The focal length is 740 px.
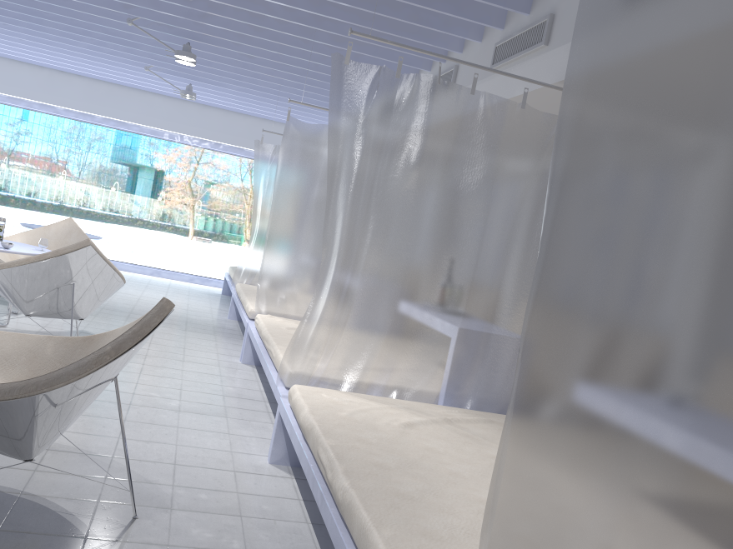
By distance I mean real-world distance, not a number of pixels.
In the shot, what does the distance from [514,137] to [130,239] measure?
9.40m

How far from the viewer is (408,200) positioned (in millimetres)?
3408

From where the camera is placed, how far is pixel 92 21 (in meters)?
6.47

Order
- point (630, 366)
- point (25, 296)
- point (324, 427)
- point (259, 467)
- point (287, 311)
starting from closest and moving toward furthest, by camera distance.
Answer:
point (630, 366) → point (324, 427) → point (259, 467) → point (25, 296) → point (287, 311)

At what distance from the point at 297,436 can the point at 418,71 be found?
13.3ft

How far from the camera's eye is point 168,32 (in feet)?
20.6

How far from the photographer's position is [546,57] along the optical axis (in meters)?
3.73

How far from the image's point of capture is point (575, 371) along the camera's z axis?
1242mm

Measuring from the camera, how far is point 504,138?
11.4 ft

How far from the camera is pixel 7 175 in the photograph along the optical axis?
11.3 metres

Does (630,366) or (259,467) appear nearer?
(630,366)

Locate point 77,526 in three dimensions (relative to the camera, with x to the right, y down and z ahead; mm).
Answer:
(-922, 805, 2345)

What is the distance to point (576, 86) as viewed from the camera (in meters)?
1.16

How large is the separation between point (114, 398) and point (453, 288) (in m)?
1.87

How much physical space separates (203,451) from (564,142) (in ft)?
8.51

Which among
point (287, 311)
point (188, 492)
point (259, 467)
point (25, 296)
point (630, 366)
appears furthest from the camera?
point (287, 311)

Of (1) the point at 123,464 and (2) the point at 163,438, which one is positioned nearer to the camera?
(1) the point at 123,464

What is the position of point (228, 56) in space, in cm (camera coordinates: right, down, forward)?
(-125, -198, 675)

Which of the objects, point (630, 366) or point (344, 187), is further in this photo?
point (344, 187)

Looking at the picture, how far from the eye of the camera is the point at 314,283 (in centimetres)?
558

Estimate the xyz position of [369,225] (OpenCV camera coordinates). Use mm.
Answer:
(12, -227, 3414)

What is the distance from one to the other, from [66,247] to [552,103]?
115 inches

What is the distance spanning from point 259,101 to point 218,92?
61cm
